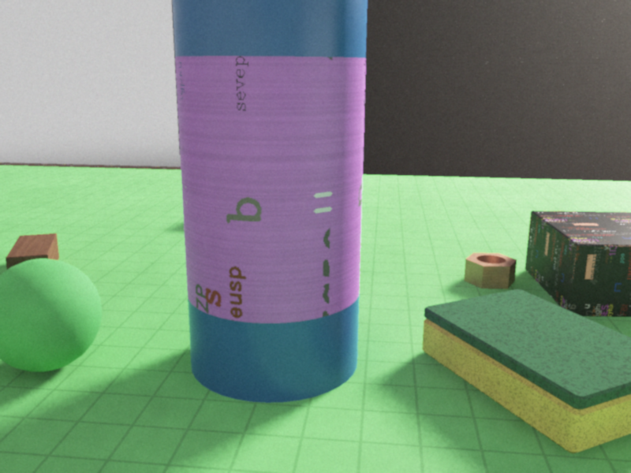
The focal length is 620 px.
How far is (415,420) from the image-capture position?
0.274m

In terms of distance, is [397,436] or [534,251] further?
[534,251]

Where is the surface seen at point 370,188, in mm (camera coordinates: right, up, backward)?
(71, 63, -798)

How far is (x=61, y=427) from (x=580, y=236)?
1.046ft

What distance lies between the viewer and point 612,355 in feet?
0.910

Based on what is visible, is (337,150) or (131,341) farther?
(131,341)

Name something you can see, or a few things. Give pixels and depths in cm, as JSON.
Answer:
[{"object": "sponge", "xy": [538, 363], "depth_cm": 26.9}, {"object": "nut", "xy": [490, 272], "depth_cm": 43.4}, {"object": "ball", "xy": [46, 314], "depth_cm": 28.9}]

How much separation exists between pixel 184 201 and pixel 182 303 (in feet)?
0.442

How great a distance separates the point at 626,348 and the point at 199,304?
0.199 metres

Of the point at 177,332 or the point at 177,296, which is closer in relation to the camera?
the point at 177,332

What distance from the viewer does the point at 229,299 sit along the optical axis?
27.8 centimetres

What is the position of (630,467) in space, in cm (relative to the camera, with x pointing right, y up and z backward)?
(12.4, -9.1, -24.2)

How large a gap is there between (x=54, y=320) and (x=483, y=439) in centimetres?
20.2

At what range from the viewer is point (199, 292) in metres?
0.289

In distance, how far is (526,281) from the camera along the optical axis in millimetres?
454

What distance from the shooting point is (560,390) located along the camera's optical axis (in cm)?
25.0

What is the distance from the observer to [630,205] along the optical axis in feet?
2.320

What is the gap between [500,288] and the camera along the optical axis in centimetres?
43.7
